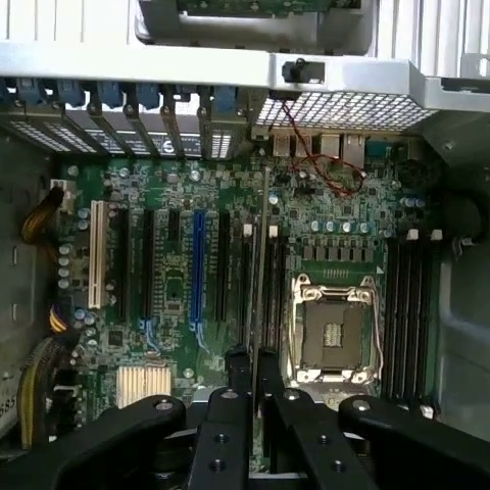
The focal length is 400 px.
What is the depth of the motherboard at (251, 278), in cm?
33.5
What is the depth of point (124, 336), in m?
0.33
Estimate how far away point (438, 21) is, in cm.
35.5
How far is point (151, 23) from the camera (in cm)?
33.3
